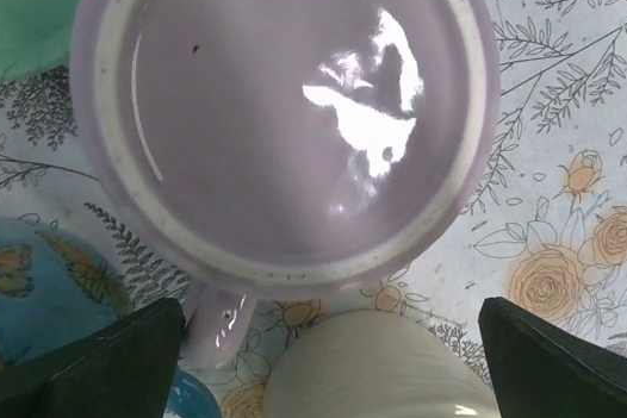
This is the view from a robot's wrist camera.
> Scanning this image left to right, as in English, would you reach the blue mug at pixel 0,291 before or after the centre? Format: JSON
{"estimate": "before"}
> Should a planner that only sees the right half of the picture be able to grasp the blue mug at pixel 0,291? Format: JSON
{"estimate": "no"}
